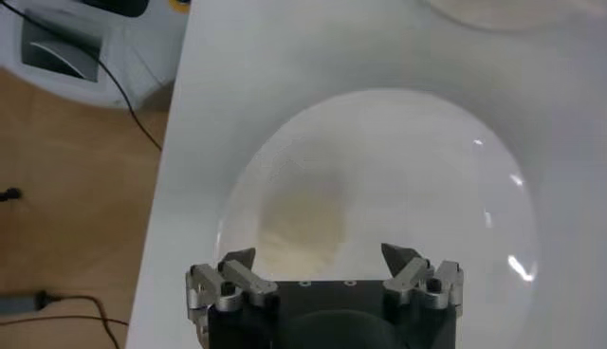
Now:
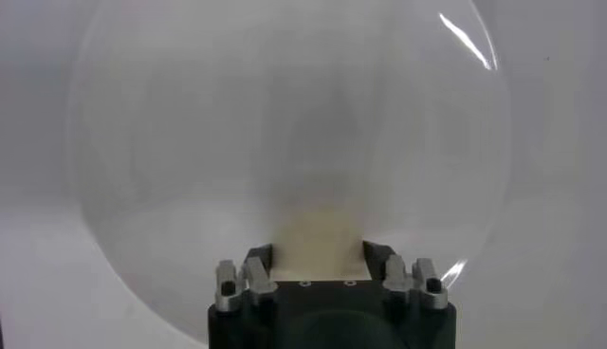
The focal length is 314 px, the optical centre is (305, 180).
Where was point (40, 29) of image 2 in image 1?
[216, 137]
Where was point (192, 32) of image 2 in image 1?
[319, 162]
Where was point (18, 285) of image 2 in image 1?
[149, 309]
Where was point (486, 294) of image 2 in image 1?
out of view
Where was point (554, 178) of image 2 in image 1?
[561, 318]
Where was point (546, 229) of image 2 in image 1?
out of view
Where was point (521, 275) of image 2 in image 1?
out of view
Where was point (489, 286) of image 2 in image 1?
out of view
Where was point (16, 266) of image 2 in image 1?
[151, 295]
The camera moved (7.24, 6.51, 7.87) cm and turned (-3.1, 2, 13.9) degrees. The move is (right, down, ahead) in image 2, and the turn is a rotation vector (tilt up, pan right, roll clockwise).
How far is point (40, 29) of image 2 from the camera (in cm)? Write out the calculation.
Match in image 1: (216, 137)
Lens distortion: small
Corrected for the turn = (216, 137) rotated by (3.1, -2, -13.9) degrees = (193, 144)
Disparity in x = 193 - 40 = 153 px
Pixels from centre = 193 - 305 = -112 px
Depth = (focal length · move right - pixels from centre · move ahead) / disparity = (314 · 7.24 - (-112) · 7.87) / 153 = (2273.36 - (-881.44)) / 153 = 3154.8 / 153 = 20.6 cm
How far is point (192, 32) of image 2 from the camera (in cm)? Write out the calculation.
Match in image 1: (319, 162)
Lens distortion: small
Corrected for the turn = (319, 162) rotated by (3.1, -2, -13.9) degrees = (301, 144)
Disparity in y = 144 - 32 = 112 px
Pixels from centre = 144 - 180 = -36 px
Depth = (focal length · move down - pixels from centre · move ahead) / disparity = (314 · 6.51 - (-36) · 7.87) / 112 = (2044.14 - (-283.32)) / 112 = 2327.46 / 112 = 20.8 cm
